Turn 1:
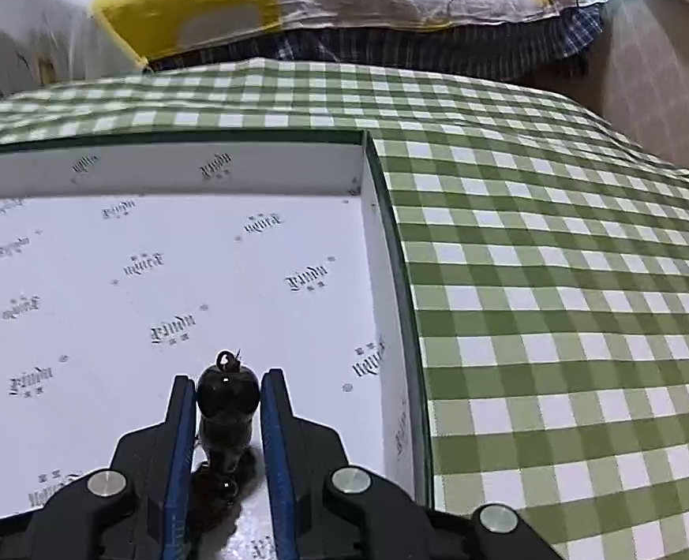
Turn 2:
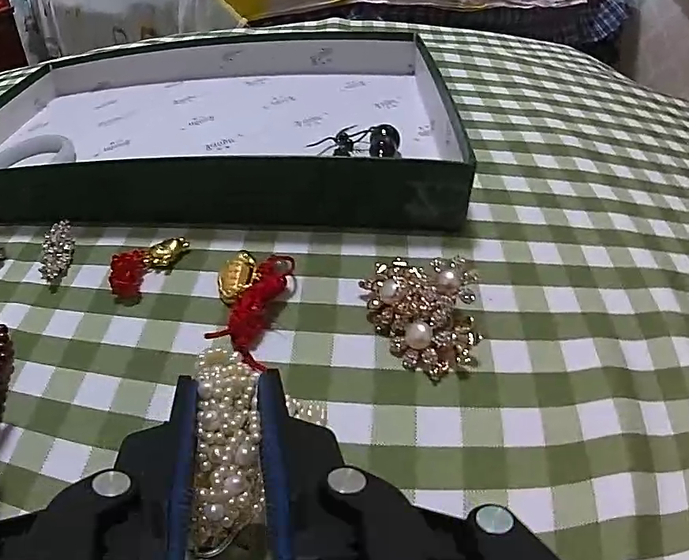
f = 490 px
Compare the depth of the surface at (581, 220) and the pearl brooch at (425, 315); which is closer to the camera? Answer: pearl brooch at (425, 315)
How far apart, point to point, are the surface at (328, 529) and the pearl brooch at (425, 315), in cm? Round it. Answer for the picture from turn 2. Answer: 10
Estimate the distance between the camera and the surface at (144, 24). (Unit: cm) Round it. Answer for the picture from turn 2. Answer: 69
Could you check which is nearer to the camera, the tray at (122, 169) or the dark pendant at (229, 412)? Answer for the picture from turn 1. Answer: dark pendant
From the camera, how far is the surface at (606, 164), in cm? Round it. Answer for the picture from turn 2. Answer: 27
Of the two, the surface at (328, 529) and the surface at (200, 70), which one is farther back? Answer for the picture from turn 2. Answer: surface at (200, 70)
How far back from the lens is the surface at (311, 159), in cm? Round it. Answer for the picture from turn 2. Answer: 19
